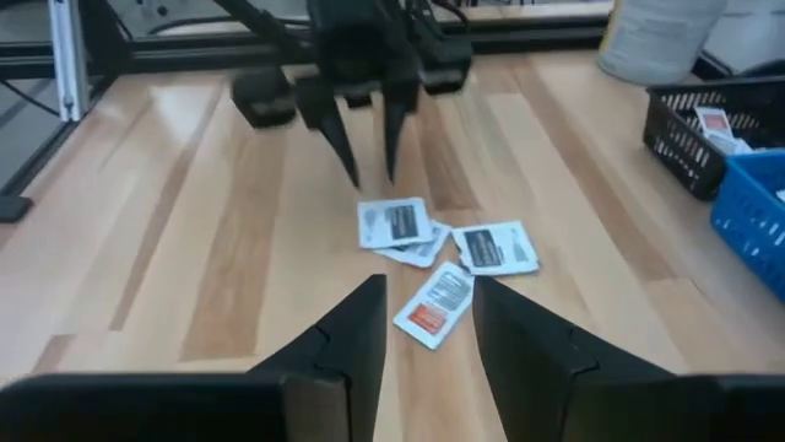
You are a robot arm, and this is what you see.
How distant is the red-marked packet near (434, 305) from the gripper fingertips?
approximately 0.165 meters
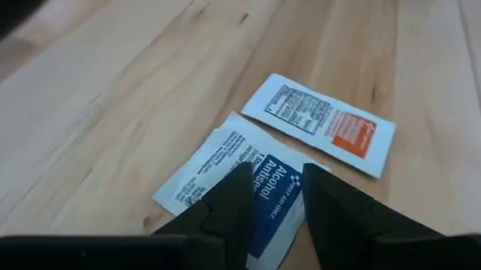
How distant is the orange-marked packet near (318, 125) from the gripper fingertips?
approximately 0.033 meters
